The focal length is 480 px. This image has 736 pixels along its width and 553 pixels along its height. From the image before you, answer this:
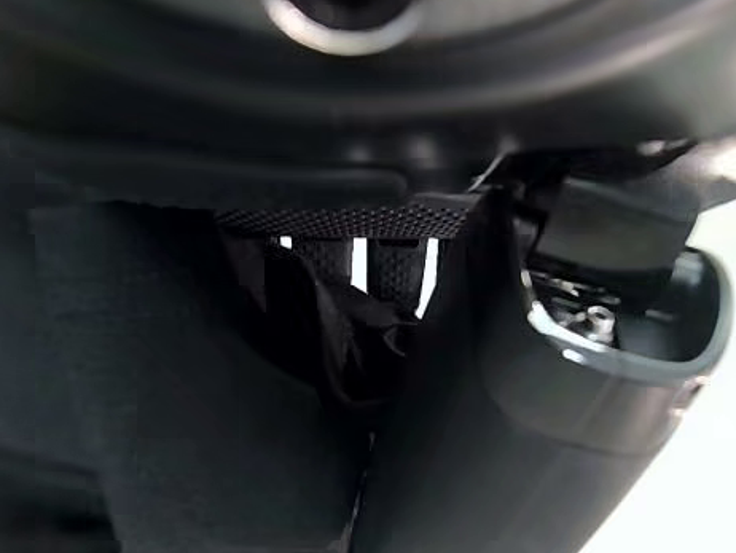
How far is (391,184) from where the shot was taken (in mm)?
66

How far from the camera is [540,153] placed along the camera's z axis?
6.3 centimetres

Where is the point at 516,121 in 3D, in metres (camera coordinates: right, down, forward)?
(0.017, -0.018, 0.058)

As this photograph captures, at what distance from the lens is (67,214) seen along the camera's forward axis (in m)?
0.070

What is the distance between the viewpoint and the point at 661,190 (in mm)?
61

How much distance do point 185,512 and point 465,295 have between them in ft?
0.171

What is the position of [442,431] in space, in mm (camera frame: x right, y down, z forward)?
(11, 24, 72)

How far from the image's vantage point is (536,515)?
6.9 centimetres

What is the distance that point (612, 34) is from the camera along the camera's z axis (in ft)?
0.172

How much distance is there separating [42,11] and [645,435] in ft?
0.288

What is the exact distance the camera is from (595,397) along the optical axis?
59 millimetres

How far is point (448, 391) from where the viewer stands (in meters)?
0.070

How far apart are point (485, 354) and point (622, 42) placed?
0.038m

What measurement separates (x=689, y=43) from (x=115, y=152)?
6.5 centimetres

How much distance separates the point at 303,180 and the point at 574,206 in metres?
0.034

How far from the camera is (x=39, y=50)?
5.8 centimetres

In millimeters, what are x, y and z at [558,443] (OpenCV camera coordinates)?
(26, 23, 63)

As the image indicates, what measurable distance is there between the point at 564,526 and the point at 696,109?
0.058m
